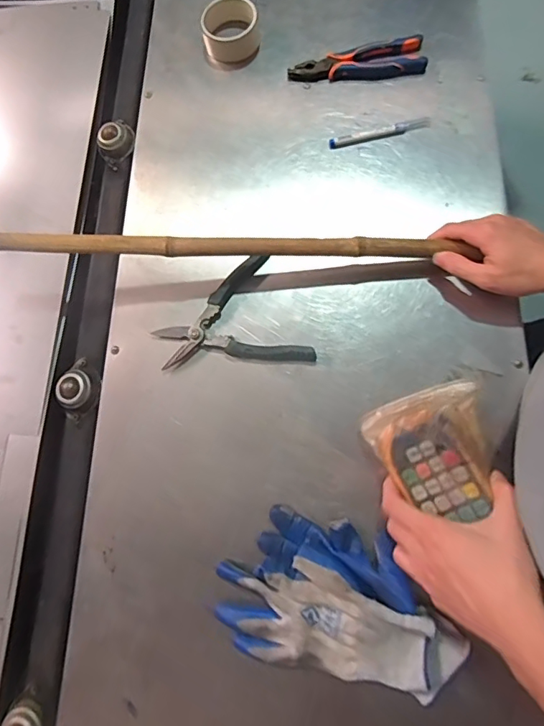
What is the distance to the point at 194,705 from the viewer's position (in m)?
0.608

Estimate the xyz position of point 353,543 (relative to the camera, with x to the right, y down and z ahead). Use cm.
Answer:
(8.2, 17.9, 60.7)

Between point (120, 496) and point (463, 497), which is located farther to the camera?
point (120, 496)

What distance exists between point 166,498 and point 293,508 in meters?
0.147

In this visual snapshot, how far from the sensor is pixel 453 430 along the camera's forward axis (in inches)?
21.53

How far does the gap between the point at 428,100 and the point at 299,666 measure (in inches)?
27.02

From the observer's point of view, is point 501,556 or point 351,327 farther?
point 351,327

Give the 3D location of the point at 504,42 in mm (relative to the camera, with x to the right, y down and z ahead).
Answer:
(722, -994, 1442)

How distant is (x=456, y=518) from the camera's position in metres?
0.550

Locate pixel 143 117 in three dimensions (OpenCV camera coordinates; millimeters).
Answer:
(-195, -369, 687)

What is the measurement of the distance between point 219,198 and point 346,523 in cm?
43.0

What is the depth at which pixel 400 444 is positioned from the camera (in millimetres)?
559

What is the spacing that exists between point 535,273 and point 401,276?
150mm

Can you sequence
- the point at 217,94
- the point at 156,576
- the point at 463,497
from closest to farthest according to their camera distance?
the point at 463,497 → the point at 156,576 → the point at 217,94

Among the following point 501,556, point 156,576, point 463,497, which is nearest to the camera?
point 501,556

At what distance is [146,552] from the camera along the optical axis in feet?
2.055

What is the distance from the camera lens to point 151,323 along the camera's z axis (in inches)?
25.65

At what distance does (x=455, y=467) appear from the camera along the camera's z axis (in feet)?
1.801

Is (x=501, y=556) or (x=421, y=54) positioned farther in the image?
(x=421, y=54)

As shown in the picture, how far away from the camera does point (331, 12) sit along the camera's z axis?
686mm

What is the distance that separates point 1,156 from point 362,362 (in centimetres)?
63.2

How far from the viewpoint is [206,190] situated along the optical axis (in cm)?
68.3

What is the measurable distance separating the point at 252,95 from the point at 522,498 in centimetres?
59.5
